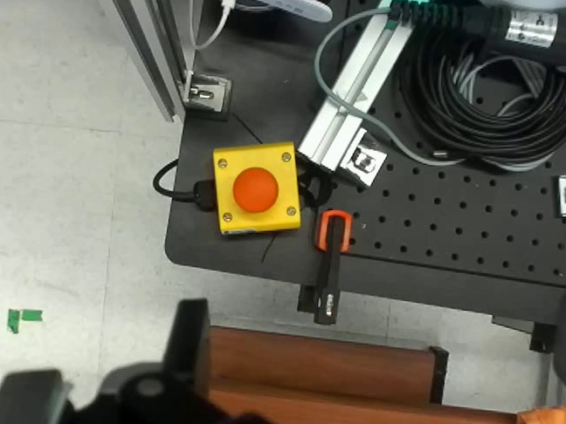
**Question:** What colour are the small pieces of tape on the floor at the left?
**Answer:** The small pieces of tape are green.

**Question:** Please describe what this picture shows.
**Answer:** The picture shows a dark perforated table viewed from above, holding a yellow box with a round button, a clamp at its edge, metal framing and coiled cables, with a pale tiled floor and a brown wooden surface nearby.

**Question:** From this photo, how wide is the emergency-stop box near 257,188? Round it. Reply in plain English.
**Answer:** The real-world width of the emergency-stop box near 257,188 is close to 7 cm.

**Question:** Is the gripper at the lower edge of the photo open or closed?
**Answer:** It cannot be determined with certainty, as the dark parts at the lower edge are blurred and only partly in view.

